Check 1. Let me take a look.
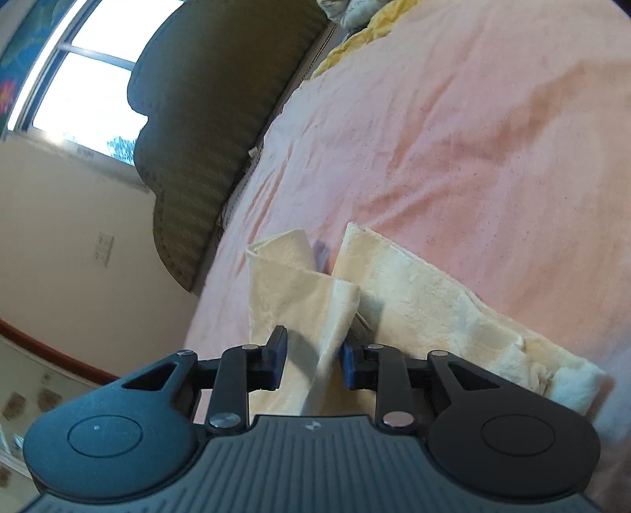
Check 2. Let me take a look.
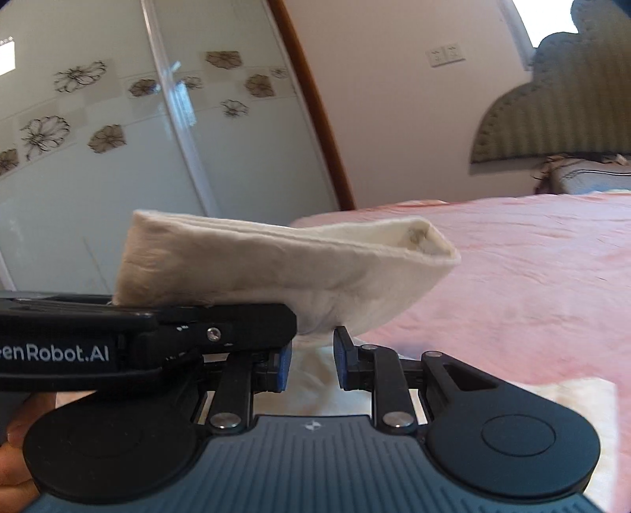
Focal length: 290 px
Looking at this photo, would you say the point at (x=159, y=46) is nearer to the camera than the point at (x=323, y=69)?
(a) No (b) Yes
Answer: b
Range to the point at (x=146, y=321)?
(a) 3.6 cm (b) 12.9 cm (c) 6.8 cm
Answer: c
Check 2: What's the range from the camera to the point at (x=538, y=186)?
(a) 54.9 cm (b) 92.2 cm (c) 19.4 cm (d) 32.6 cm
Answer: b
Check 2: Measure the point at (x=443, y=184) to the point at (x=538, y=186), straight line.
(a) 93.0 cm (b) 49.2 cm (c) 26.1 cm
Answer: b
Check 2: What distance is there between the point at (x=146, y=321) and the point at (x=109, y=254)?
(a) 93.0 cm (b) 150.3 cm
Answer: a
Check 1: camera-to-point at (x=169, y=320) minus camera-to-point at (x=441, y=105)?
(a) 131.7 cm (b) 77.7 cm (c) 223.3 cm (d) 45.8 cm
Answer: a
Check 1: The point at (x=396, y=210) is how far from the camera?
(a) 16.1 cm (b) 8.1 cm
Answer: a
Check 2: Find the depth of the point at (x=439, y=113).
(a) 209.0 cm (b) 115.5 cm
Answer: b
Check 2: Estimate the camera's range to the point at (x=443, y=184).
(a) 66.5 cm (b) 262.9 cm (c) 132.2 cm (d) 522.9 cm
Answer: c
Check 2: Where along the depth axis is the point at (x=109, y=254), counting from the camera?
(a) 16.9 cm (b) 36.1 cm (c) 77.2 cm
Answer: c
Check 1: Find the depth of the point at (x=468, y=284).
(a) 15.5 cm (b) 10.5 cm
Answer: b
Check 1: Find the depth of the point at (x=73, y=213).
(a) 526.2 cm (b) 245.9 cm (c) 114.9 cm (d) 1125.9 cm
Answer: c
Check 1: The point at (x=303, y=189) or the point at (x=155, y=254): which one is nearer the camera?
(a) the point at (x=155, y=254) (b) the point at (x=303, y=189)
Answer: b
